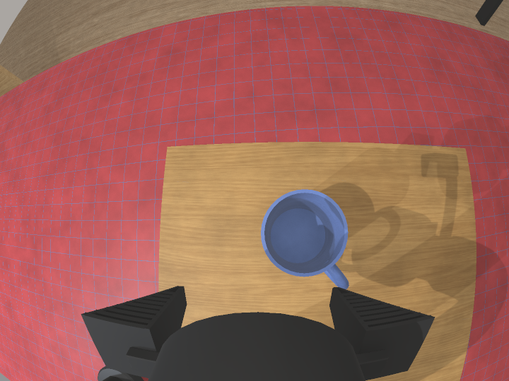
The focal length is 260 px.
the mug z-depth ... 30.7 cm
the surface at (476, 164) forward offset from the fingertips along the gripper's axis ... 19.1 cm
fingertips → the surface at (288, 234) ... 18.0 cm
jaw alignment to the surface at (476, 164) ... 34.9 cm to the right; 6.1 cm up
the mug horizontal side vs hand ... Right
